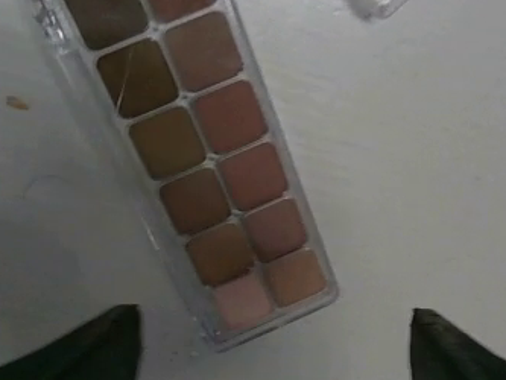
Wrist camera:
Is the square palette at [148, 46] still farther away than 100 millimeters along the line the tool tip is pointing? -> nope
The square palette, relative to the gripper: left side or right side? -> left
